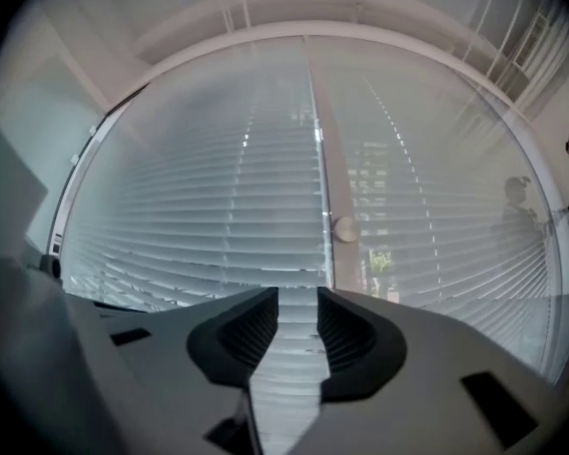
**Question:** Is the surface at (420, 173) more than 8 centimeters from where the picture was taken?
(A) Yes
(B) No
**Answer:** A

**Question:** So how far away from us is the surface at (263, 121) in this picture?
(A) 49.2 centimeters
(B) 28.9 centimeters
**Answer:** B

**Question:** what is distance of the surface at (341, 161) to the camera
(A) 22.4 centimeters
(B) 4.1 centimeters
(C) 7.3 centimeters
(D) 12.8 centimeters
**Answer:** A

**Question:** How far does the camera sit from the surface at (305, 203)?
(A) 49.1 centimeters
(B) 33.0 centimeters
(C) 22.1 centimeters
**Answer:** C

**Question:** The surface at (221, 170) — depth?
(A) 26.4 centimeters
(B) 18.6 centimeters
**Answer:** A

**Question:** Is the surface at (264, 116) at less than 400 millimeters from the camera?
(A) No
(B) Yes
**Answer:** B

